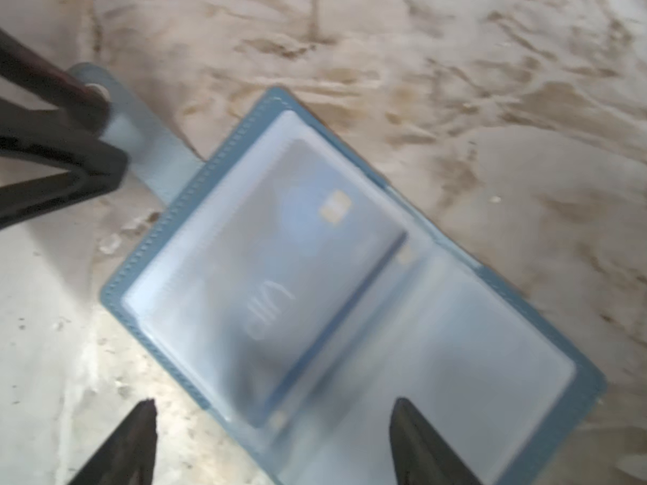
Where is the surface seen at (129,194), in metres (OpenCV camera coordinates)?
(-0.077, -0.018, 0.133)

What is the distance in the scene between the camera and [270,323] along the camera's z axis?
0.426 feet

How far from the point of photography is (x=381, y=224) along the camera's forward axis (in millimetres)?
135

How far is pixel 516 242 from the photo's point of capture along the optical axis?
0.148 meters

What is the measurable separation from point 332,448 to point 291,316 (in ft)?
0.145

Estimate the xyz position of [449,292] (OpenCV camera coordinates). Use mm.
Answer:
(43, 16, 136)

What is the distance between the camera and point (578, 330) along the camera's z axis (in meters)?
0.149

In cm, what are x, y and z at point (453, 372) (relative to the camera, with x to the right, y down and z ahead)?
(4.4, 4.2, 13.7)

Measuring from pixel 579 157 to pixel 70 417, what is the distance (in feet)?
0.707

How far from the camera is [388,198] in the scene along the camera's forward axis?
136 millimetres

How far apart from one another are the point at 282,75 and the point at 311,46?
0.64 inches

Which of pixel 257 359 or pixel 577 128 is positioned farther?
pixel 577 128

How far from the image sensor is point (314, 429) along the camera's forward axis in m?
0.131

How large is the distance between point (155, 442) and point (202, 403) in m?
0.039

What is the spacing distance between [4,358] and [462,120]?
199 mm

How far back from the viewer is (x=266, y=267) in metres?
0.130

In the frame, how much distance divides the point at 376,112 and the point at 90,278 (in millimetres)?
129

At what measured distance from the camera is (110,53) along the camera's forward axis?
5.29 inches

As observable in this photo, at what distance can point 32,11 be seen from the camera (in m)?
0.132
